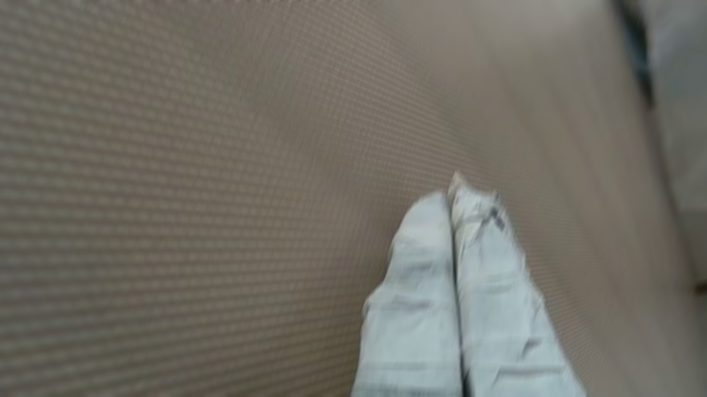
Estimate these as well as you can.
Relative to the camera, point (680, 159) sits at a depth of 564 millimetres.
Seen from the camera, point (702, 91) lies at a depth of 507 millimetres.
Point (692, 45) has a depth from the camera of 484 millimetres.
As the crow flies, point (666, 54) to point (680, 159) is 130 millimetres.
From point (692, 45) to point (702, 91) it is 51 millimetres.
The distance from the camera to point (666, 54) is 496 millimetres.
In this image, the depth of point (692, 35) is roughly 480 millimetres.
